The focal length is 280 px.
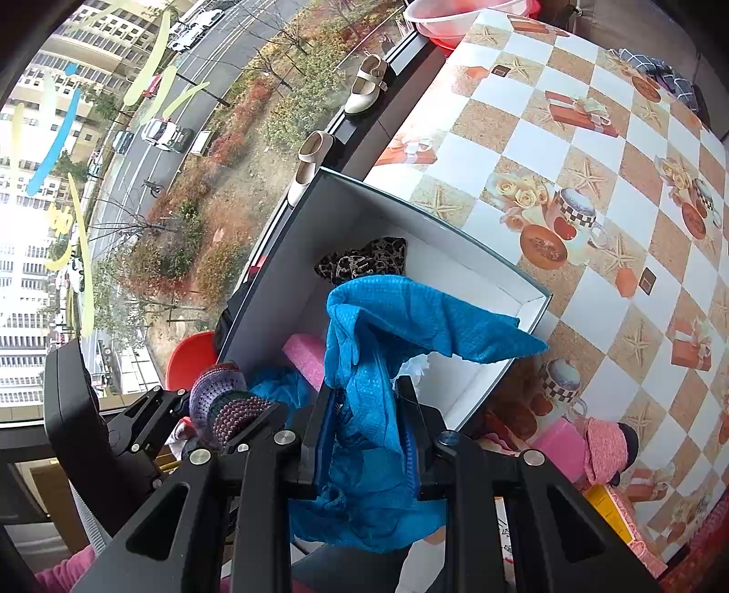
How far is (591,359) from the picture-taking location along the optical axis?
210mm

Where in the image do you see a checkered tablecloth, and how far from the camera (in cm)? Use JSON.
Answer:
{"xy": [592, 183], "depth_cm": 20.5}

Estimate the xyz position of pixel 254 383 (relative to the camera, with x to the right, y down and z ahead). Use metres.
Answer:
(-0.128, 0.080, 0.291)

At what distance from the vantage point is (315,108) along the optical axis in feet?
4.512

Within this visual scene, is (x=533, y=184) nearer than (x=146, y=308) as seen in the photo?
Yes

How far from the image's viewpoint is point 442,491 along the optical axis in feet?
0.206

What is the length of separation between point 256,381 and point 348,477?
0.226m

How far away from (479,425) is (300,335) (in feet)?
0.621

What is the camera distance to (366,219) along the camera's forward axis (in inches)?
11.80

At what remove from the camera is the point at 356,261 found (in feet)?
0.815

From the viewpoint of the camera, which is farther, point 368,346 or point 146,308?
point 146,308

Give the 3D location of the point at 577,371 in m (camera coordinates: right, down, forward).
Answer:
(0.206, 0.058, 0.215)

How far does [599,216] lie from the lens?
8.07 inches

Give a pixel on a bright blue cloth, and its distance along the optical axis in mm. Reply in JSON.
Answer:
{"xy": [387, 329], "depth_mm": 95}

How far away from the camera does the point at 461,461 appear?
6.6cm

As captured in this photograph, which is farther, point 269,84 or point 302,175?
point 269,84

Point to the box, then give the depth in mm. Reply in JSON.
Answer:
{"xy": [454, 233], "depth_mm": 181}

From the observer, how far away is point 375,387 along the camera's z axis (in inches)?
3.68

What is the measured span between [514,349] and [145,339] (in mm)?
2822

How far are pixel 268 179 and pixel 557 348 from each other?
1669mm

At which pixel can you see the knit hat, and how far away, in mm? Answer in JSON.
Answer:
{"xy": [228, 402], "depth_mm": 165}
